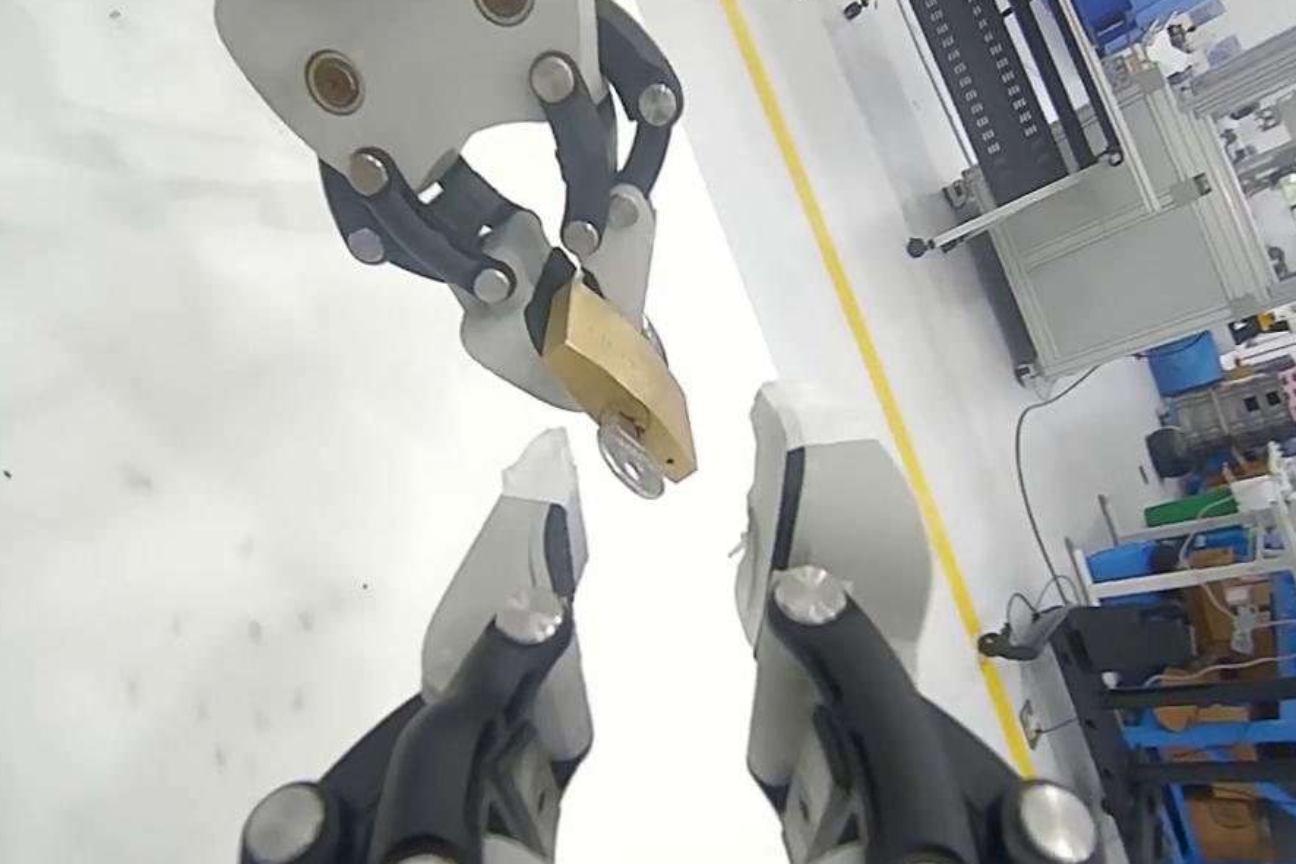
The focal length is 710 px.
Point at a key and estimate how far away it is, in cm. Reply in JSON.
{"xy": [631, 459], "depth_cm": 17.8}
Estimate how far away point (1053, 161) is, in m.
2.411
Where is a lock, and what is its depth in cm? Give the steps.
Pixel: (615, 366)
Edges: (551, 308), (694, 452)
Size in pixels = sqrt((694 - 551)^2 + (452 - 308)^2) = 203 px
Actual size ≈ 5.0 cm
Depth = focal length * actual size / size in pixels = 710 * 5.0 / 203 = 17.5 cm
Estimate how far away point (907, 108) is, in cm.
321.3
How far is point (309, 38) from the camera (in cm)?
12.9
